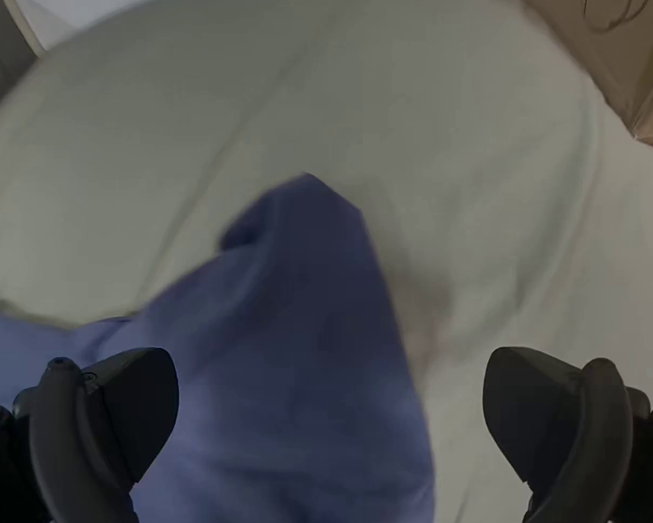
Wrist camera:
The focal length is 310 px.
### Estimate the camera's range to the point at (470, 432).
Around 13.2 centimetres.

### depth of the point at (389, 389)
Around 14.4 centimetres.

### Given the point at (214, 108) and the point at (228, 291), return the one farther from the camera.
The point at (214, 108).

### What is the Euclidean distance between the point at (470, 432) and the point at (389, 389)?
Around 5.0 centimetres.

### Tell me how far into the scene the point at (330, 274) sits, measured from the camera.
Around 16.9 centimetres.

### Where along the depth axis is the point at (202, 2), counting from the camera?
Around 38.4 centimetres.

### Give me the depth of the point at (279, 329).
Around 16.0 centimetres.

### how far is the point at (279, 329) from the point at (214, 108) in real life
Around 20.6 centimetres.

